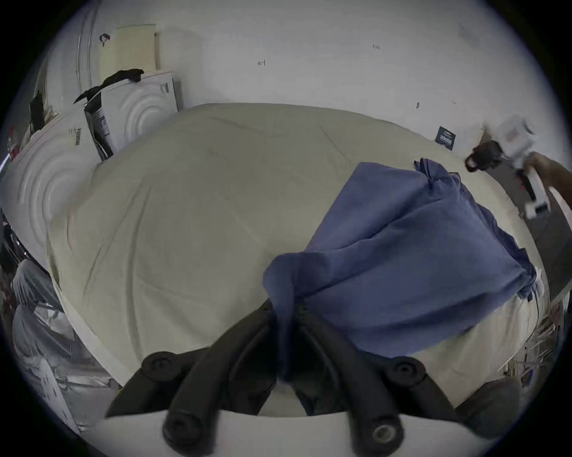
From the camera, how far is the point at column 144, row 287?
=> About 12.8 centimeters
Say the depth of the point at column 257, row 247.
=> About 16.7 centimeters
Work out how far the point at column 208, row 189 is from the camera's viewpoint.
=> About 22.4 centimeters
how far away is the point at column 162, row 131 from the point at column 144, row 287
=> About 64.2 centimeters
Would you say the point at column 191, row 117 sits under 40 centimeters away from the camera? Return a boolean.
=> False
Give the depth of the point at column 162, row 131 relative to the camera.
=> About 46.3 centimeters
